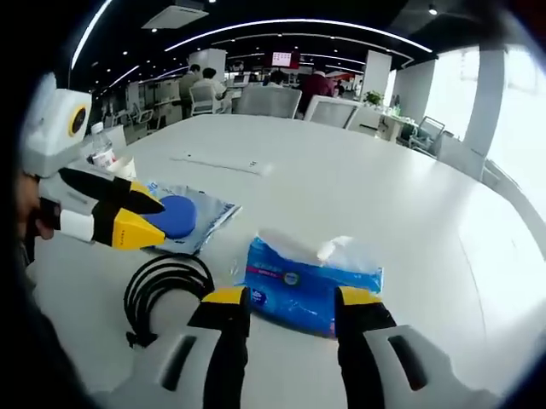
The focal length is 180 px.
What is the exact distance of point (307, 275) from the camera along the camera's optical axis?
0.534ft

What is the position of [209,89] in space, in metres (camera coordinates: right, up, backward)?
(-1.376, 2.039, -2.408)

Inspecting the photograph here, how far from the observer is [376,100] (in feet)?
9.036

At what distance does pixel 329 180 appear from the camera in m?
0.386

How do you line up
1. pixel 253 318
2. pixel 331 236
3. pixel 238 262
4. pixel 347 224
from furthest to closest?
pixel 347 224
pixel 331 236
pixel 238 262
pixel 253 318

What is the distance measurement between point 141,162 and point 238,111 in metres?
0.848

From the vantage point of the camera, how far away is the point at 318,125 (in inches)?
31.75

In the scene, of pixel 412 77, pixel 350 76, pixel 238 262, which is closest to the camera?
pixel 238 262

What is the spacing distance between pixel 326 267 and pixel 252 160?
346mm

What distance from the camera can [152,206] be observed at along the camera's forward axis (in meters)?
0.150

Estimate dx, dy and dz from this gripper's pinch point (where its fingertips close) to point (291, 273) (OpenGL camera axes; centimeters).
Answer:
(-0.9, -1.0, -4.2)

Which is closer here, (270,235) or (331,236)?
(270,235)

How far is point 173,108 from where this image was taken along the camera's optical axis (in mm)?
3130

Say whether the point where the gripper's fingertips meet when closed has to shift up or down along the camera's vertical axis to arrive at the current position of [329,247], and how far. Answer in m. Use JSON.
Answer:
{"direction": "up", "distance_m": 0.020}

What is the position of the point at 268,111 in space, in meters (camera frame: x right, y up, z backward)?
(-0.128, 0.596, -0.996)

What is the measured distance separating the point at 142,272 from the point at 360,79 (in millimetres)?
5857

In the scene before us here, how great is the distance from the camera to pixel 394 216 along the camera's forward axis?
1.017 ft

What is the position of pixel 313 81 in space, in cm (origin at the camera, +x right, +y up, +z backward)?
(34.7, 180.9, -210.9)

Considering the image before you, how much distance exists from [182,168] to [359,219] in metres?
0.410

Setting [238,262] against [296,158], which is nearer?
[238,262]

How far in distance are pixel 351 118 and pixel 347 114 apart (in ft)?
0.223

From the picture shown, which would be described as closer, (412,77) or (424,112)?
(424,112)

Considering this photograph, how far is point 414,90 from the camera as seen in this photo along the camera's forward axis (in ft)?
10.112

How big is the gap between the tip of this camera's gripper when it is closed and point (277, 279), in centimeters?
5.1

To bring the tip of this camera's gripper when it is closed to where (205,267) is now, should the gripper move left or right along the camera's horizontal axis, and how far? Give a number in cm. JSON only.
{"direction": "left", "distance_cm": 10.0}

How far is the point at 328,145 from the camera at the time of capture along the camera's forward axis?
22.76 inches

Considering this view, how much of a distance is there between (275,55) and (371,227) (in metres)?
3.771
